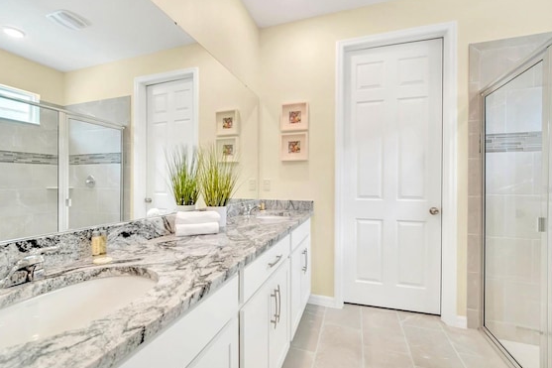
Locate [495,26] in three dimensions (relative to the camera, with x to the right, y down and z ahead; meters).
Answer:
(1.60, -1.16, 2.08)

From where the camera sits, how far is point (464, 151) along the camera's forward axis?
6.96 ft

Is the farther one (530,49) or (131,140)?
(530,49)

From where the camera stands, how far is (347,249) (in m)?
2.42

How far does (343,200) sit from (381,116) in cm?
79

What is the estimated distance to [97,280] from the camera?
31.2 inches

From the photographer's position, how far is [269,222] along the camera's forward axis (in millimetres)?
1792

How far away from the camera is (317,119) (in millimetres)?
2444

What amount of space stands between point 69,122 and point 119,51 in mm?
427

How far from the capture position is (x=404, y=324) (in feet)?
6.88

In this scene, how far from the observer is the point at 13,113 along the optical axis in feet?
2.44

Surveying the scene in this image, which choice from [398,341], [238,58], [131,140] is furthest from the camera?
[238,58]

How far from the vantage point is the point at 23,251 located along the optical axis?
747mm

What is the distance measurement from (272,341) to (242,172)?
137 cm

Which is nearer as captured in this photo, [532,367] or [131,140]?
[131,140]

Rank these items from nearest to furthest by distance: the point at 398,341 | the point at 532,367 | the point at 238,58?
1. the point at 532,367
2. the point at 398,341
3. the point at 238,58

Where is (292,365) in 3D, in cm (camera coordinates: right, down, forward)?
(10, 109, 159)

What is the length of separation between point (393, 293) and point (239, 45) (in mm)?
2468

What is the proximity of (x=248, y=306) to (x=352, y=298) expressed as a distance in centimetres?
172

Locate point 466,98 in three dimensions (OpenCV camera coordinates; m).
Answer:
(1.43, -0.64, 2.12)

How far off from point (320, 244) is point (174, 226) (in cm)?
144

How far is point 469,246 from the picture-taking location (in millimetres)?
2112

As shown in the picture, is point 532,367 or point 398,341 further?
point 398,341
